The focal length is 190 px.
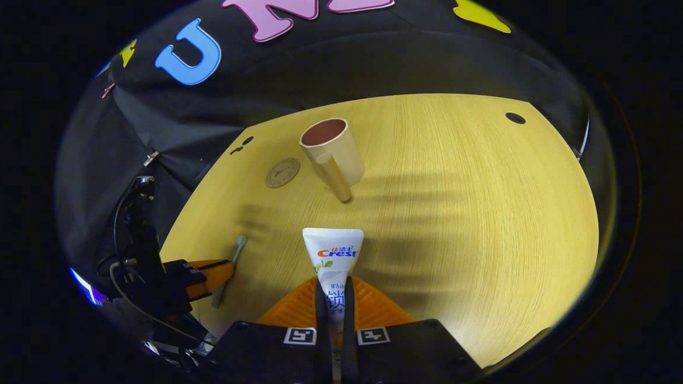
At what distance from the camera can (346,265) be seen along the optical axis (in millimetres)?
137

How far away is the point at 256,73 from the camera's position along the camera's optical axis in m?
0.42

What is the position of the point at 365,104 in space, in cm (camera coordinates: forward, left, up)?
(48.4, -7.1, 28.2)

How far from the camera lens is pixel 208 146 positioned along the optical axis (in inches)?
29.22

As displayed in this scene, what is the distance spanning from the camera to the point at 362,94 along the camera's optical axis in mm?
491

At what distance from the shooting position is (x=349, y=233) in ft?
0.54

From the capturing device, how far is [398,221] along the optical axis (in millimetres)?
242

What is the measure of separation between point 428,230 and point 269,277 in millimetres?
243

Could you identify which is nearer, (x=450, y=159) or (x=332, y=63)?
(x=450, y=159)

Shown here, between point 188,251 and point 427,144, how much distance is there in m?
0.67

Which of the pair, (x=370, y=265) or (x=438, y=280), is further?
(x=370, y=265)

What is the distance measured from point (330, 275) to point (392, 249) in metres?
0.12

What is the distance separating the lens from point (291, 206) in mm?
330

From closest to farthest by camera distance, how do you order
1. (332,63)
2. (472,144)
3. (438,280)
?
(438,280)
(472,144)
(332,63)

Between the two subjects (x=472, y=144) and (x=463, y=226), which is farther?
(x=472, y=144)

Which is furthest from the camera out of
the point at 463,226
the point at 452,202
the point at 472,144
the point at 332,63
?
the point at 332,63

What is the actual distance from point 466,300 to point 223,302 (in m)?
0.38

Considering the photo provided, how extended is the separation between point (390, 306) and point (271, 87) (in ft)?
2.17

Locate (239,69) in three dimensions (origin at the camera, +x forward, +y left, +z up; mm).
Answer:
(399, 307, 433)

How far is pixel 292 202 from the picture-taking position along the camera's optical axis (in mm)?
336

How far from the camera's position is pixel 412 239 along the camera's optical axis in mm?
218

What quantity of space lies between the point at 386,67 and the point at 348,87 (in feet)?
0.45

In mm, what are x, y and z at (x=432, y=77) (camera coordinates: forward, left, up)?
(363, -241, 337)
